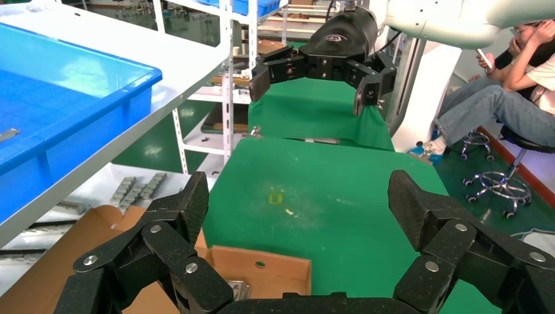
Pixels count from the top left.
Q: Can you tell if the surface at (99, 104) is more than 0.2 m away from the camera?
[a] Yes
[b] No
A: [a] Yes
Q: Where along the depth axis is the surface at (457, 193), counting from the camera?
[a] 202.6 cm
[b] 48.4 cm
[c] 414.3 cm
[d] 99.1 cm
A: [a] 202.6 cm
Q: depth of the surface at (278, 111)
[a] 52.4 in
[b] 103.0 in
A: [a] 52.4 in
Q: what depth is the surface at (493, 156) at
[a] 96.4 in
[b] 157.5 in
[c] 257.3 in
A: [a] 96.4 in
